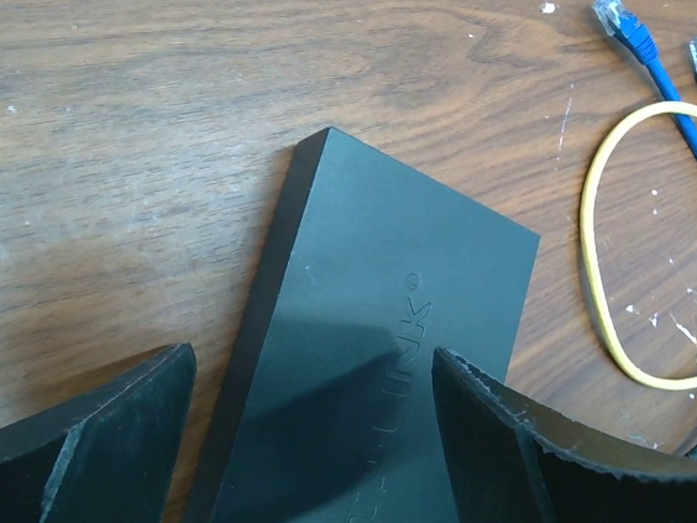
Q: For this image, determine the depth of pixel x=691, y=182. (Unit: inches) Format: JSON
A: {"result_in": 11.5}
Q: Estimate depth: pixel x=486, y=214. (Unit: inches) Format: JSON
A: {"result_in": 7.0}
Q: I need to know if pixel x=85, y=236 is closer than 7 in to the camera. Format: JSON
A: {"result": true}
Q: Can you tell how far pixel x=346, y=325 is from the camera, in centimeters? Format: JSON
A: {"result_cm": 15.0}
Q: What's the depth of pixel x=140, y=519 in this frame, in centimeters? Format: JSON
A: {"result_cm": 10.4}
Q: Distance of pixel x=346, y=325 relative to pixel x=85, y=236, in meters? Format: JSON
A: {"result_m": 0.081}
